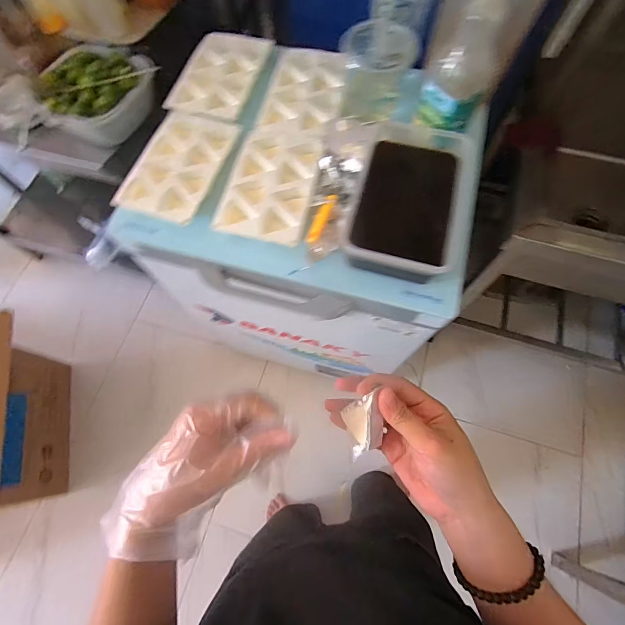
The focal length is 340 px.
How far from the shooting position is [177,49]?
0.820m

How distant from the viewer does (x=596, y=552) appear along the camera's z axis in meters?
1.132

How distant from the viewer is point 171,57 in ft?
2.674

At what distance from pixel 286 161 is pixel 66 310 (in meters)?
1.485

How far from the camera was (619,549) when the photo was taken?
1.091 metres

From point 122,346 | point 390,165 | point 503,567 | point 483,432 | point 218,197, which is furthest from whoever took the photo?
point 122,346

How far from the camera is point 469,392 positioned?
124.2 centimetres

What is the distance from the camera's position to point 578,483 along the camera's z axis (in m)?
1.145

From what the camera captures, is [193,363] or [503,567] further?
[193,363]

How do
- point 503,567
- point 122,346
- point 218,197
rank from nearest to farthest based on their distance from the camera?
point 503,567 → point 218,197 → point 122,346

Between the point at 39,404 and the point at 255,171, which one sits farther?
the point at 39,404

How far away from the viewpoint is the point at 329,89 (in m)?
0.671

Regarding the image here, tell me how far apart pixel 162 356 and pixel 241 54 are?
1.054m

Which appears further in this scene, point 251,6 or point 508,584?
point 251,6

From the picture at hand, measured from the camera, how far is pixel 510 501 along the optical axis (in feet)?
3.756

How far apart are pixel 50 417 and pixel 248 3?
143.6 centimetres

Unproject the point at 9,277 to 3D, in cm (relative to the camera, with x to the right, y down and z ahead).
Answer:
(-128.5, -14.9, 144.5)

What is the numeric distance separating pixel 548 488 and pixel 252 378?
107.8 centimetres

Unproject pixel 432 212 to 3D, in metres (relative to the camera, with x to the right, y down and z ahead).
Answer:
(0.239, -0.200, 0.689)

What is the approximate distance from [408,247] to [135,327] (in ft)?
3.674

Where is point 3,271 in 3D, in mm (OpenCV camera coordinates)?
(-1295, -170, 1429)

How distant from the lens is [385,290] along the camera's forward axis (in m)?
0.547

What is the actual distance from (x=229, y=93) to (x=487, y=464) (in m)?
1.328
